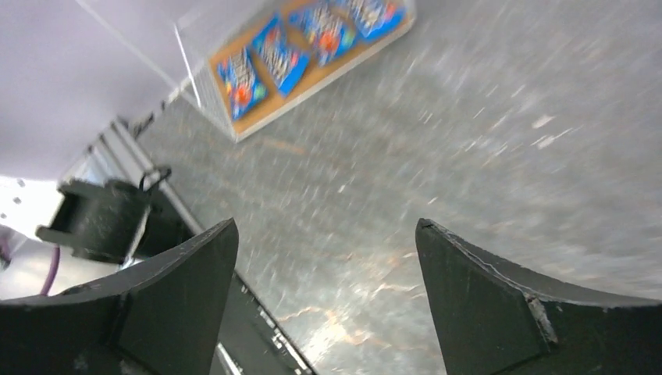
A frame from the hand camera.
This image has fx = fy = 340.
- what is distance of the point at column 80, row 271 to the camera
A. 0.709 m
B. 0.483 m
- B.
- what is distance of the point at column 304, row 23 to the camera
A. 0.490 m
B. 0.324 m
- A.
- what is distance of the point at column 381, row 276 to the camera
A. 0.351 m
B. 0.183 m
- A.
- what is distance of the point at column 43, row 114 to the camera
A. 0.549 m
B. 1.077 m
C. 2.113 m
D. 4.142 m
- A.
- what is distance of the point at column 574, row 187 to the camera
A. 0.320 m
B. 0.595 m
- A.
